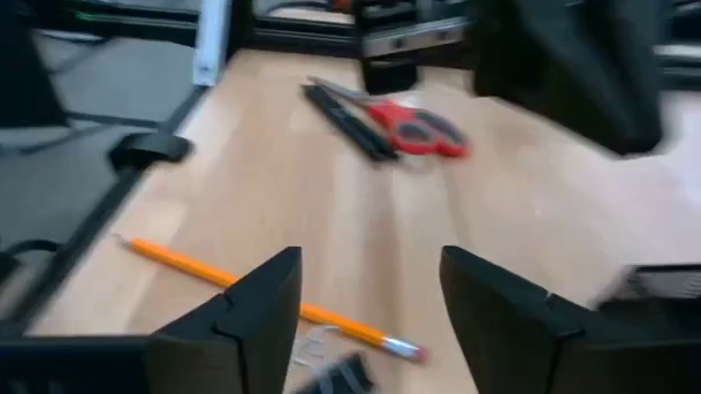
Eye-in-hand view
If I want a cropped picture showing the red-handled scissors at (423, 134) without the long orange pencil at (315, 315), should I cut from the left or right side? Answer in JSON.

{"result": "left"}

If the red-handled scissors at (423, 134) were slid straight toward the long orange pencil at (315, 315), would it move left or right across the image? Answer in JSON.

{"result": "left"}

